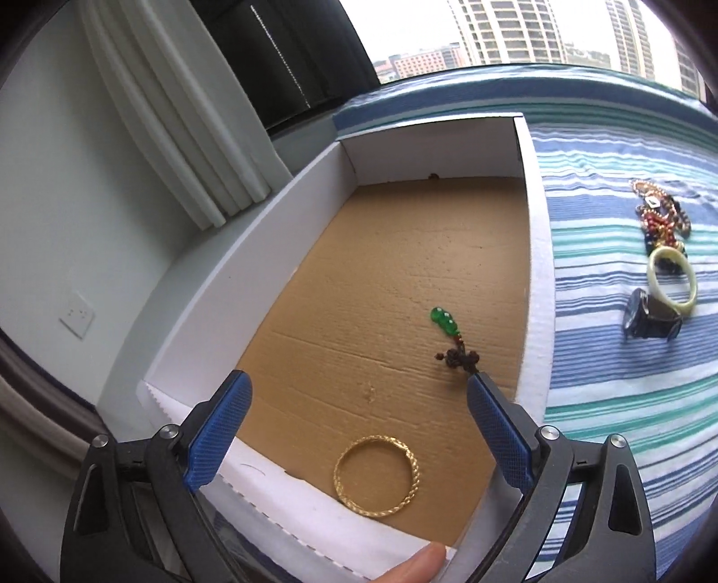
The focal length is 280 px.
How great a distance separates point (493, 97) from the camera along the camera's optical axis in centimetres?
42.3

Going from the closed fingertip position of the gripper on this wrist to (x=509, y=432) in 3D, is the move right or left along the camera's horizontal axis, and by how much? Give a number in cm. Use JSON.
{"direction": "right", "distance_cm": 4.9}

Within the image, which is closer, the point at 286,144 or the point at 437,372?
the point at 437,372

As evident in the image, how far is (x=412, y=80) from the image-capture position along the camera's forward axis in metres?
0.533

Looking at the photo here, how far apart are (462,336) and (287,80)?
81.9 centimetres

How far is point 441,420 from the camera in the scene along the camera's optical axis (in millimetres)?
185

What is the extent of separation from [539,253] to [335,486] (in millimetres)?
214

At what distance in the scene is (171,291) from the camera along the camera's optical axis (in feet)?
1.876

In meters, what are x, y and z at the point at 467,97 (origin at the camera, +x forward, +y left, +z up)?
(0.445, -0.237, 0.429)

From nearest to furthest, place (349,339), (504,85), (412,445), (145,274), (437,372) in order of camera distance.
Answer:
(412,445) → (437,372) → (349,339) → (504,85) → (145,274)

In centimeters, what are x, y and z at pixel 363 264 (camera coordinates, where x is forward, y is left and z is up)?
(32.7, -0.7, 3.9)

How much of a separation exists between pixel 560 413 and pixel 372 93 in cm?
73.8

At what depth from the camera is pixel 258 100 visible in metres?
0.665

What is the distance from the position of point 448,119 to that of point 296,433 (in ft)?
1.324

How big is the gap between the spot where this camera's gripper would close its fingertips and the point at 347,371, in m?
0.119

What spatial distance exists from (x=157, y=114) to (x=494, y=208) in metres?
0.770

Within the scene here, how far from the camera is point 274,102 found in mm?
668

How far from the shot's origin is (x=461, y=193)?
344mm

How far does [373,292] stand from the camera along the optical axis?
0.964ft

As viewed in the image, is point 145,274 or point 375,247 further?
point 145,274

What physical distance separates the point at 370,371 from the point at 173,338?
0.194 meters

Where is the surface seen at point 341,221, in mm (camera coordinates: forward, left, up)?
(406, 23, 114)

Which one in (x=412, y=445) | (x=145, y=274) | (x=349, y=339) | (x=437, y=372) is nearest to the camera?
(x=412, y=445)

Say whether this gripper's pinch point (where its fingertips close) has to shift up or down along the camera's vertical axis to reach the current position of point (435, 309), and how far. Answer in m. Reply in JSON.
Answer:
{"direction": "up", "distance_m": 0.023}

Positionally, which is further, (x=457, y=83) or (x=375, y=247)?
(x=457, y=83)

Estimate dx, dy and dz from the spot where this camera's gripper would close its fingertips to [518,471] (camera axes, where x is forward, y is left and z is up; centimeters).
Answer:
(-7.0, -4.9, -1.8)

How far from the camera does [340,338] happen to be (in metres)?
0.271
